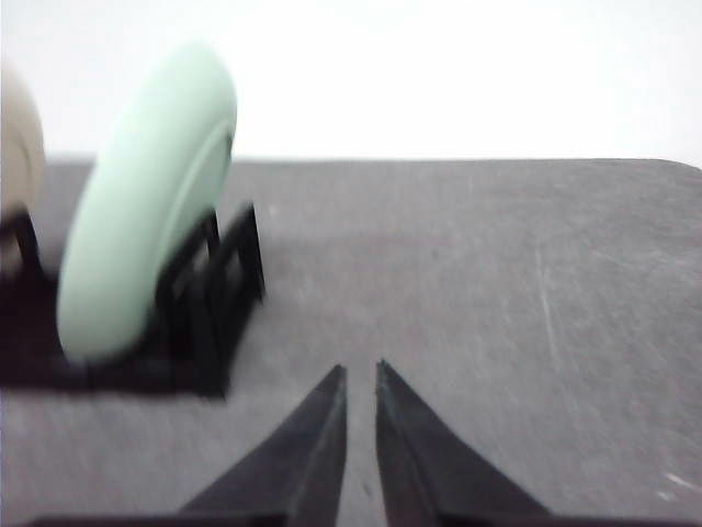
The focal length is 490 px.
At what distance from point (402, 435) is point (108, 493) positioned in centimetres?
22.4

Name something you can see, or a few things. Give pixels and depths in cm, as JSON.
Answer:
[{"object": "green plate", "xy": [146, 198], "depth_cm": 22.9}, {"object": "white plate", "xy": [20, 120], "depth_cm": 33.3}]

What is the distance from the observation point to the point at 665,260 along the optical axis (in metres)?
0.447

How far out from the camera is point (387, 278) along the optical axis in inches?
16.75

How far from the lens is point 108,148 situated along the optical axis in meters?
0.221

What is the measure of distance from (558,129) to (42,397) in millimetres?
666

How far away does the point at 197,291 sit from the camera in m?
0.269

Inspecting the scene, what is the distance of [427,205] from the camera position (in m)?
0.565

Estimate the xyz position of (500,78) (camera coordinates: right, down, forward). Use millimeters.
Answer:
(187, -245, 664)

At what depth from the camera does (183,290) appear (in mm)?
287

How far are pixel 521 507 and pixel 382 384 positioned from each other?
0.050 meters

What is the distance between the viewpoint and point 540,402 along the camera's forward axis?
0.978 feet

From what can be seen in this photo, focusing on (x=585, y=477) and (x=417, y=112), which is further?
(x=417, y=112)

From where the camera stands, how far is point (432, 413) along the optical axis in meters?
0.096

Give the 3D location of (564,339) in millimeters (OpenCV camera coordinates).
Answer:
(143, 54, 349)

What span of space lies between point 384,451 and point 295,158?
647 millimetres

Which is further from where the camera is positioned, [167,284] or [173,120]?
[167,284]

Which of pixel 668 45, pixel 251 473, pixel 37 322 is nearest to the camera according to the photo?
pixel 251 473
